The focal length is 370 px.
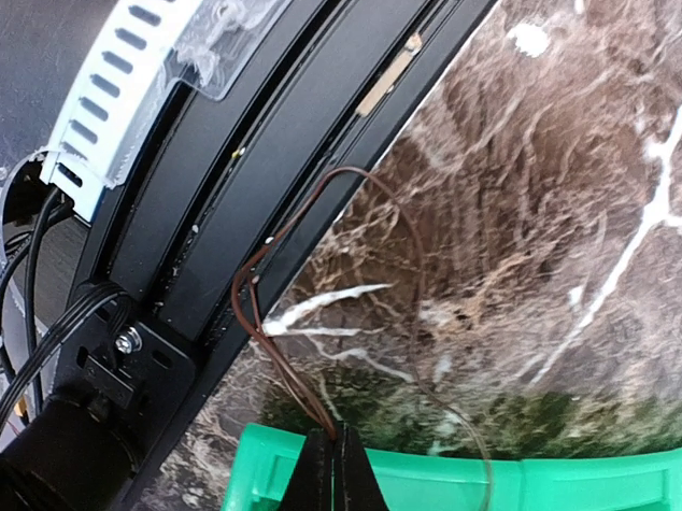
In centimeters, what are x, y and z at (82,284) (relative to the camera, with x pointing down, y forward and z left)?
(1.4, 14.4, 12.2)

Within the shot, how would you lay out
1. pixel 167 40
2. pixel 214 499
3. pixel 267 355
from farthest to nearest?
1. pixel 214 499
2. pixel 267 355
3. pixel 167 40

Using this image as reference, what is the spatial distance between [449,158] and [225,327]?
0.113 m

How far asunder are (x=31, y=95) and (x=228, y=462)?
21.3 cm

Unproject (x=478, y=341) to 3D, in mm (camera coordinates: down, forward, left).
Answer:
(36, 144, -57)

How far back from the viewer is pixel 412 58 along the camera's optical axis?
0.117 meters

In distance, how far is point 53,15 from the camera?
107 mm

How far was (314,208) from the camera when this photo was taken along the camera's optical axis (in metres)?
0.132

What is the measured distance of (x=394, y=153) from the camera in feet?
0.409

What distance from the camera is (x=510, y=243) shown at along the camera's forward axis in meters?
0.132

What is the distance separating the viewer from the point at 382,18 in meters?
0.110

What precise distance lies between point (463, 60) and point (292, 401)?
156 millimetres

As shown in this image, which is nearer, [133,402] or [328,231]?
[328,231]

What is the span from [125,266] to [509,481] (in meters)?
0.189

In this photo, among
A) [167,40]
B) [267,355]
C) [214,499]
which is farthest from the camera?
[214,499]

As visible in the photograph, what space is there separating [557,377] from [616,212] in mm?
80

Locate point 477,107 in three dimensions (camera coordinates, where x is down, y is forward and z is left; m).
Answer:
(-0.053, 0.118, -0.049)

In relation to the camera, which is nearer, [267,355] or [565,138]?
[565,138]

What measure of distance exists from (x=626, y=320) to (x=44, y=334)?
0.294m

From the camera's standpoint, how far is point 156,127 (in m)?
0.125

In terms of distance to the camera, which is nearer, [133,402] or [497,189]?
[497,189]

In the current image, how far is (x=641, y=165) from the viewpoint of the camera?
0.118 meters

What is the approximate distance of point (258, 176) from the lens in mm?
129
